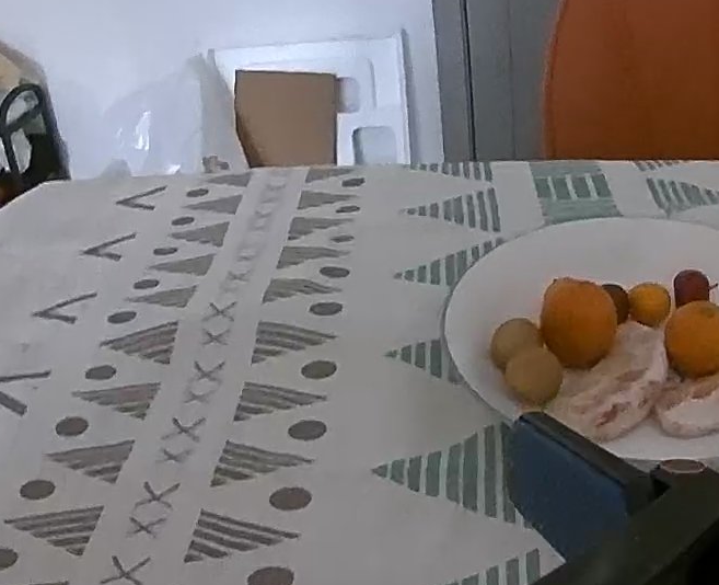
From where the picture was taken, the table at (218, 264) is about 56 centimeters away.
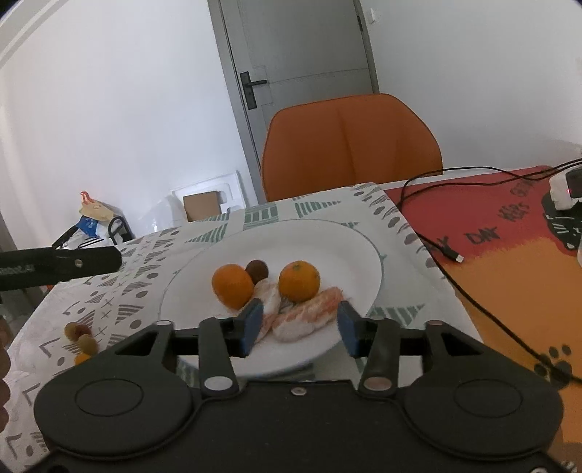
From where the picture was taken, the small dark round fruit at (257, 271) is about 27 centimeters away.
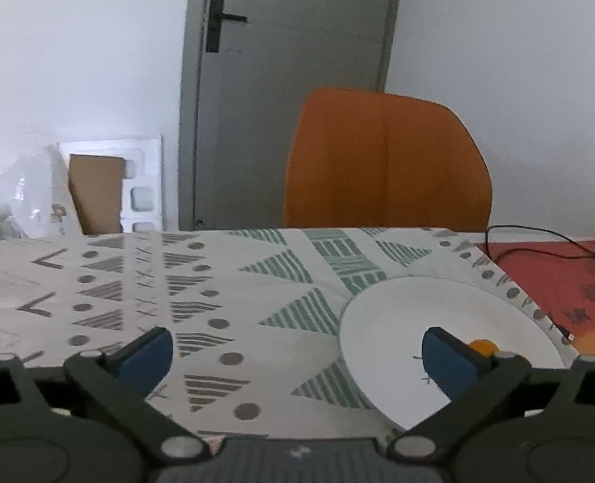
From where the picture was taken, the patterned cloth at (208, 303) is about 37 centimeters away.
